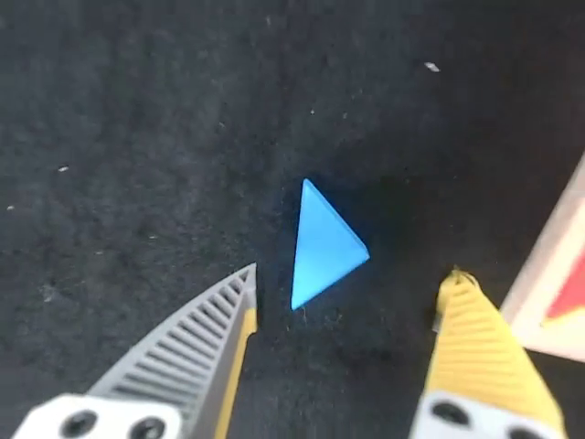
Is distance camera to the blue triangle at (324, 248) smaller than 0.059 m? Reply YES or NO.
NO

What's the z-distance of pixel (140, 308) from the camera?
0.153 m

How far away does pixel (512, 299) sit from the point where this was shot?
0.151 m

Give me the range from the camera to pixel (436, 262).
0.147 m

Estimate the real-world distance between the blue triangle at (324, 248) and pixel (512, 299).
0.072 m

